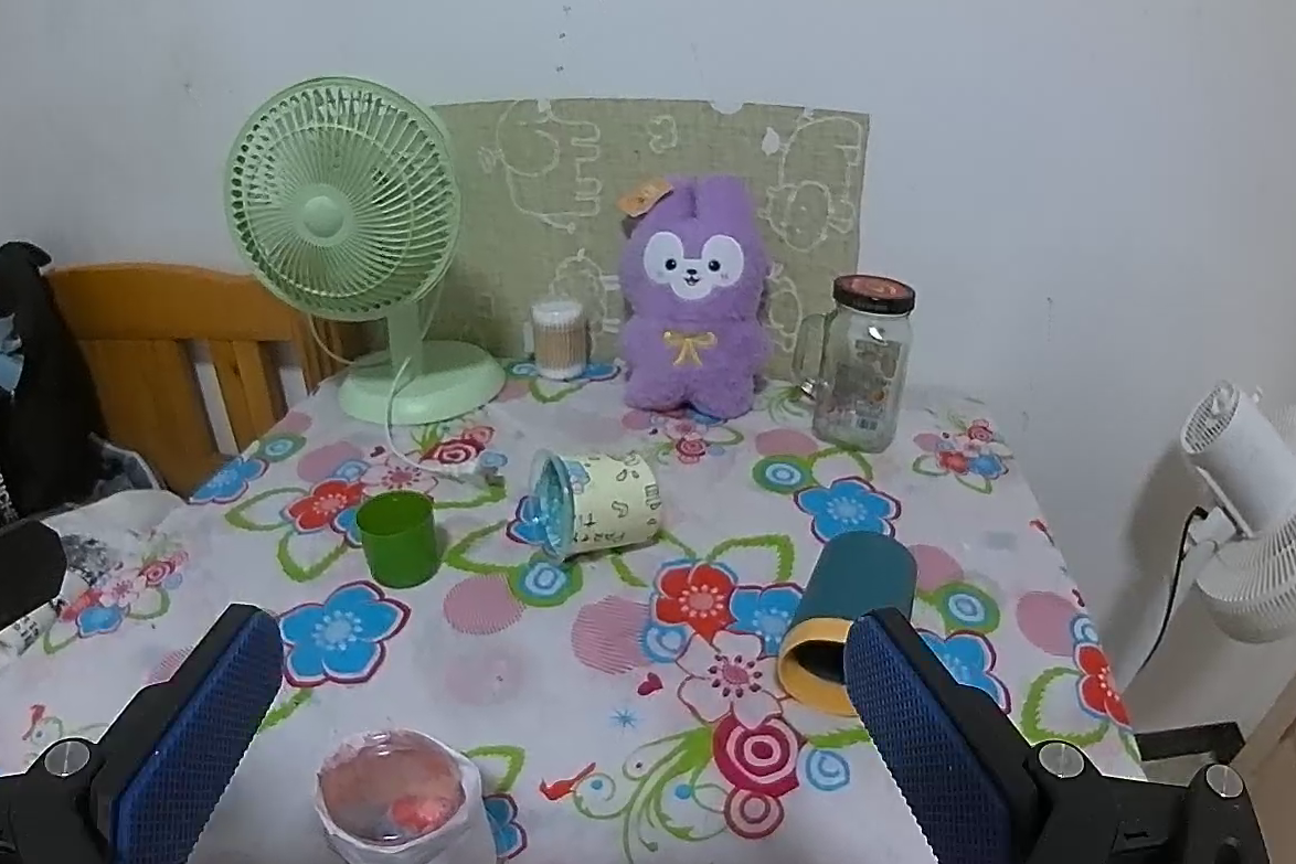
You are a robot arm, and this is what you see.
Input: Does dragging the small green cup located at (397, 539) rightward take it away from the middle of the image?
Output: No
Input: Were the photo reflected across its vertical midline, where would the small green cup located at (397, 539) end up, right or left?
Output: Right
